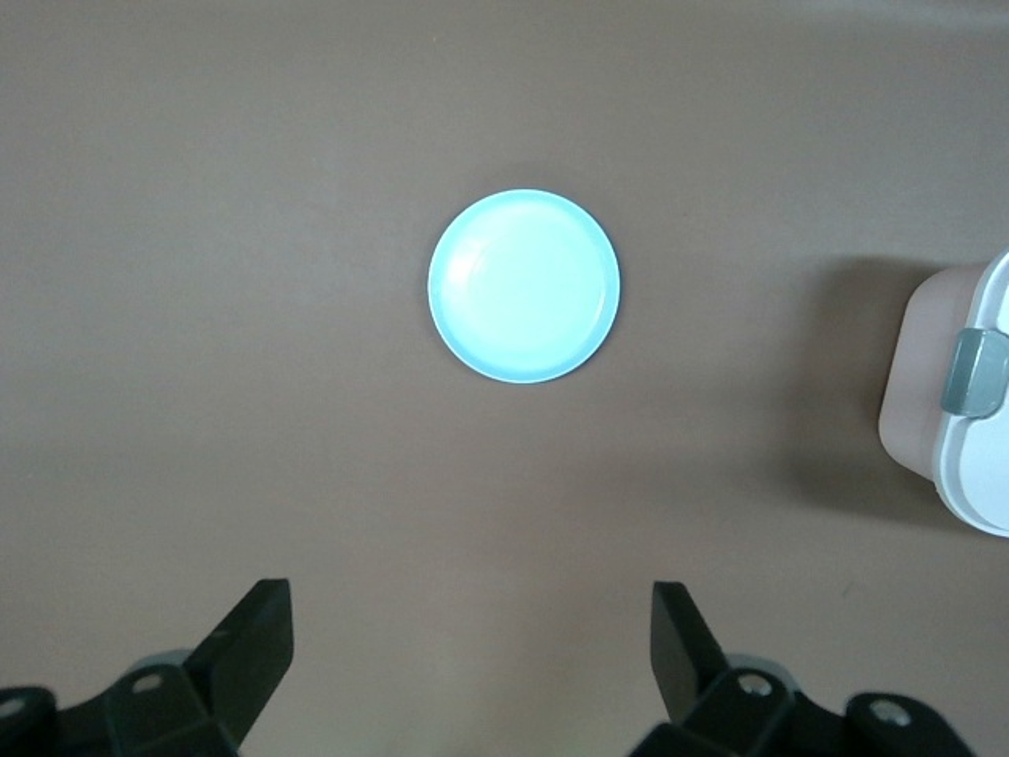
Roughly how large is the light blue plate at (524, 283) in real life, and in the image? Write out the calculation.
Real size: about 18.6 cm
Opposite edges: (524, 190), (524, 382)
Size in the image = 382 - 190 = 192 px
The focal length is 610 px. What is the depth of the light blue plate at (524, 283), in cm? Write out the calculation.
Depth = focal length * real size / size in the image = 610 * 18.6 / 192 = 59.1 cm
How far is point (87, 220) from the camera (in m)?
0.621
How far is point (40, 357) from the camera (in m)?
0.641
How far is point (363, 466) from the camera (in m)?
0.640
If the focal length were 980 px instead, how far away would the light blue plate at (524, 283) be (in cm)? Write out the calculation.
Depth = focal length * real size / size in the image = 980 * 18.6 / 192 = 94.9 cm
